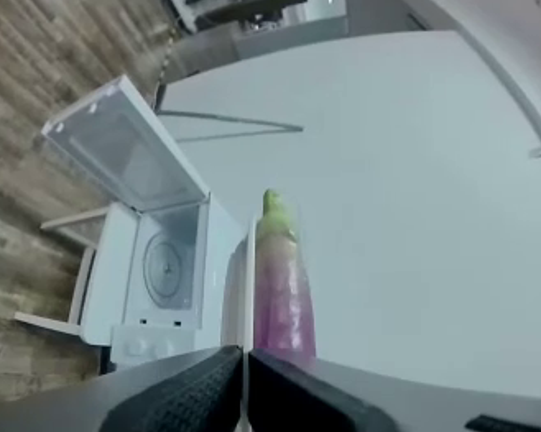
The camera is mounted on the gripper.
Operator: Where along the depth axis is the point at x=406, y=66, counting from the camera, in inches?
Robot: Approximately 43.9in.
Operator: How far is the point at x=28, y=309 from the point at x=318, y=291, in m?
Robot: They're about 0.972m apart.
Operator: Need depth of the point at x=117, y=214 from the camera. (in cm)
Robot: It's about 57.7cm away.
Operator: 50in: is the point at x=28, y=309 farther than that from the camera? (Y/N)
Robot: N
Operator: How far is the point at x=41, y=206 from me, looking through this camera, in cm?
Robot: It's 67.5cm away.
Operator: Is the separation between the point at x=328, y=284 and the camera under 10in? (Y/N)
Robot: N
